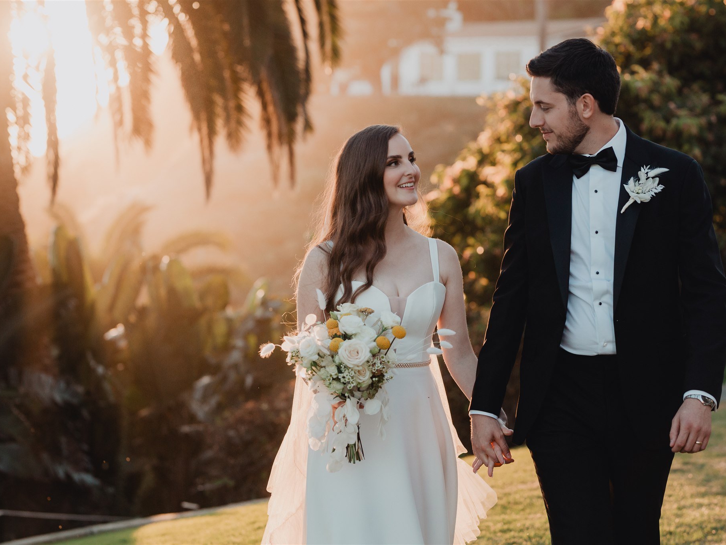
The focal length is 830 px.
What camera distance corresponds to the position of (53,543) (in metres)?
7.47

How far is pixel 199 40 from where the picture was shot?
31.9ft

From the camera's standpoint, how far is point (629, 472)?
10.9ft

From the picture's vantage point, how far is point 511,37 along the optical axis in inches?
2059

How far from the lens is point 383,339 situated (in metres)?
3.35

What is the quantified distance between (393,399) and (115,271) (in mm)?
8937

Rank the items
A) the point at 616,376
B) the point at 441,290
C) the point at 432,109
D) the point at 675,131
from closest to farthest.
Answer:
1. the point at 616,376
2. the point at 441,290
3. the point at 675,131
4. the point at 432,109

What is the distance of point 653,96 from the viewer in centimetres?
1309

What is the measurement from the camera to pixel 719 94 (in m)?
14.5

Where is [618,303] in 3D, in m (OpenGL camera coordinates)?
(1.00, -0.12, -3.25)

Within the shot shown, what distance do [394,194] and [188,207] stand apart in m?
39.1

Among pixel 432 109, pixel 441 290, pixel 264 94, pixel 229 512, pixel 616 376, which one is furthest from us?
pixel 432 109

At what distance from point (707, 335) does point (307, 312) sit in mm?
1762

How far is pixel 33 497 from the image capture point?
9.24 meters

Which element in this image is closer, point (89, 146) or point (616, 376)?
point (616, 376)

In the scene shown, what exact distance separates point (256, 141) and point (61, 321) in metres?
40.5

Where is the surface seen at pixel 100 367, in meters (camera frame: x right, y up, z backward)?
(-3.24, -1.17, -10.30)

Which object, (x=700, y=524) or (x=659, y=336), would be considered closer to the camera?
(x=659, y=336)

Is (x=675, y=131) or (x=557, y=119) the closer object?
(x=557, y=119)

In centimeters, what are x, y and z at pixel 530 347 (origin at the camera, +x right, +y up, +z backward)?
(70, -31, -346)

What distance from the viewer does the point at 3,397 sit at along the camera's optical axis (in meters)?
8.63

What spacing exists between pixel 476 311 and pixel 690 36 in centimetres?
672

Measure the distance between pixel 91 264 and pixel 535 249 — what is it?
38.2ft
